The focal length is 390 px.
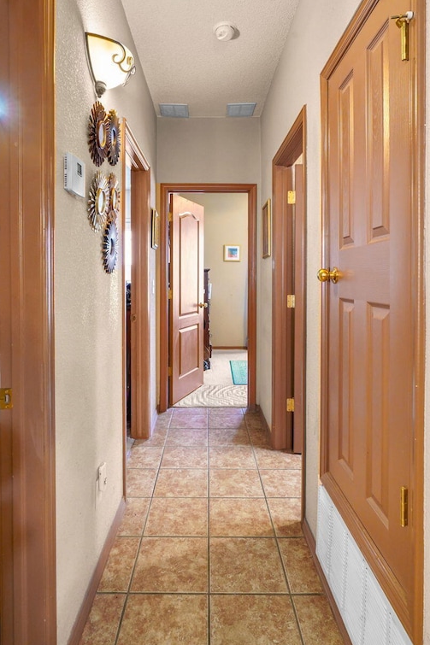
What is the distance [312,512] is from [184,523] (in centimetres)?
64

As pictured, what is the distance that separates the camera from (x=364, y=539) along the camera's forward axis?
1.22 metres

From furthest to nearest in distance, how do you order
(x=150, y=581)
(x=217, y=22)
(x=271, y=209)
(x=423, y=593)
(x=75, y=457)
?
(x=271, y=209) > (x=217, y=22) > (x=150, y=581) > (x=75, y=457) > (x=423, y=593)

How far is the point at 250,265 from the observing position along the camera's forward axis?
11.6ft

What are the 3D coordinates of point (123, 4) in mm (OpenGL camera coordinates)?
(-477, 1661, -1894)

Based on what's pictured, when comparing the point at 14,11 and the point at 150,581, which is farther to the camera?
the point at 150,581

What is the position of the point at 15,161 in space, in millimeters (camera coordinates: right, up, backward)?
(-540, 439, -1010)

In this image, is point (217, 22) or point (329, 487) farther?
point (217, 22)

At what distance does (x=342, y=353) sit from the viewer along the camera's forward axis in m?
1.43

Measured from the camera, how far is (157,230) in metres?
3.30

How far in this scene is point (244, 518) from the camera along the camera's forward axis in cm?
208

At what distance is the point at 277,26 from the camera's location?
82.4 inches

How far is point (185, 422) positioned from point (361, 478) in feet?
7.41

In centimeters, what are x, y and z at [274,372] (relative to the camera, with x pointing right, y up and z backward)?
(43, -35, -285)

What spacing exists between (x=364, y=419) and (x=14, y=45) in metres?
1.47

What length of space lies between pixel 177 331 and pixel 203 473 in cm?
150

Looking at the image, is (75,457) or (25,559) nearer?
(25,559)

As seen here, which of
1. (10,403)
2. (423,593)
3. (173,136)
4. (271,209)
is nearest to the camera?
(423,593)

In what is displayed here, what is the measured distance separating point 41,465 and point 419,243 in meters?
1.12

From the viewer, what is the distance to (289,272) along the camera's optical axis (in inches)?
108

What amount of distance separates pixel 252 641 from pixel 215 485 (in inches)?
39.0

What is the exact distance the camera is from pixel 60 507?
1.23m

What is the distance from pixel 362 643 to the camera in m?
1.25
